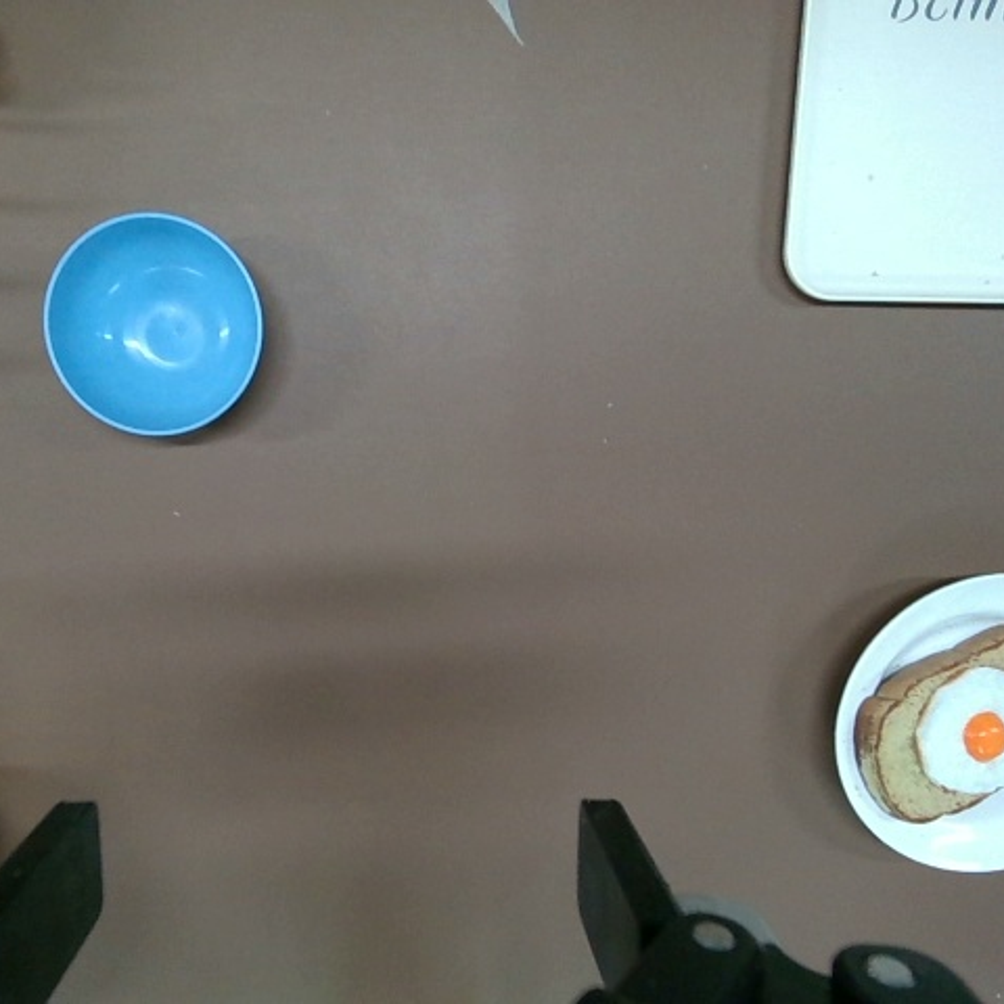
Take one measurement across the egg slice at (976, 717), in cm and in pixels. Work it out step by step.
Physical size ≈ 8.5 cm
Edge pixels: (976, 668), (976, 793)
Apparent size = 793 - 668 = 125 px
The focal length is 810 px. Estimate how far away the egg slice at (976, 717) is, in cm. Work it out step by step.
Distance from the camera = focal length · physical size / apparent size = 810 · 8.5 / 125 = 55.1 cm
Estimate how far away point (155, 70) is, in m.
0.521
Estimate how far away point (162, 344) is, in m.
0.533
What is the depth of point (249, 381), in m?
0.506
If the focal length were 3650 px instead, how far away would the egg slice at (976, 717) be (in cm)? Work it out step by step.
Distance from the camera = focal length · physical size / apparent size = 3650 · 8.5 / 125 = 248.2 cm
